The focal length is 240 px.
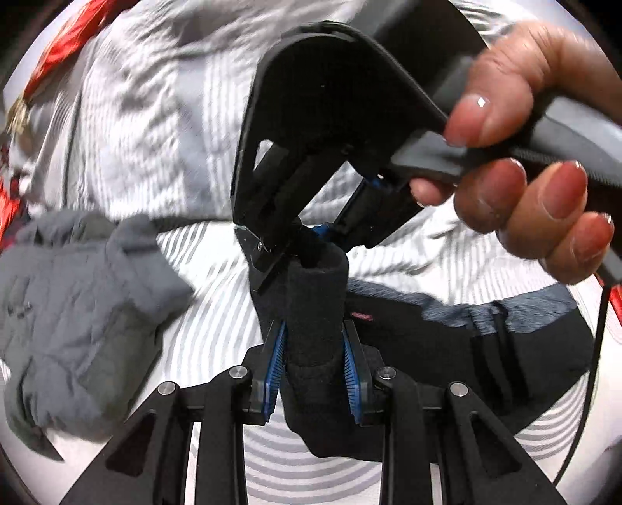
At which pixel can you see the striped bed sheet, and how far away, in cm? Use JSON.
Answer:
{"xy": [218, 303], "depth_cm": 27.7}

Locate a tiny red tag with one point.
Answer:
(362,317)

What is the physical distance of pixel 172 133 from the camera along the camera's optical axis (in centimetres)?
28.6

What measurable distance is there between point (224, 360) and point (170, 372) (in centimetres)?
6.9

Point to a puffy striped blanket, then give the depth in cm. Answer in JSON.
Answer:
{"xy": [163, 117], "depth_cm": 27.3}

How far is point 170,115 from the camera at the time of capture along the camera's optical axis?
0.273 meters

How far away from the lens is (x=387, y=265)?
0.322 metres

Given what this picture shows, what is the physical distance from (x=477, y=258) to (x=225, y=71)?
0.492 metres

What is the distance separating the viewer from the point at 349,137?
7.4cm

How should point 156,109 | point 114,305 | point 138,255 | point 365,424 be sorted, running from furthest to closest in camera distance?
1. point 156,109
2. point 138,255
3. point 114,305
4. point 365,424

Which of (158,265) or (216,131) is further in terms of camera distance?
(216,131)

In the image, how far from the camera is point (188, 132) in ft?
0.939

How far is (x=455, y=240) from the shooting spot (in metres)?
0.339

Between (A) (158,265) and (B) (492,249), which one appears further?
(B) (492,249)

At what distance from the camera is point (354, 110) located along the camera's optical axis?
66mm

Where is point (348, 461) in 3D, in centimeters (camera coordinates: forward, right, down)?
(16.1, 3.1, 18.2)

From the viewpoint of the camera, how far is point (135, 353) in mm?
182

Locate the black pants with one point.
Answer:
[408, 334]

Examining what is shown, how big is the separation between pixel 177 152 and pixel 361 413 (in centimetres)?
39.4

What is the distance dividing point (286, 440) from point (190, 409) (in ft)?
0.547

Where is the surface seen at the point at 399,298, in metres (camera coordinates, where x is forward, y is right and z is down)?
(0.259, 0.098, 0.040)
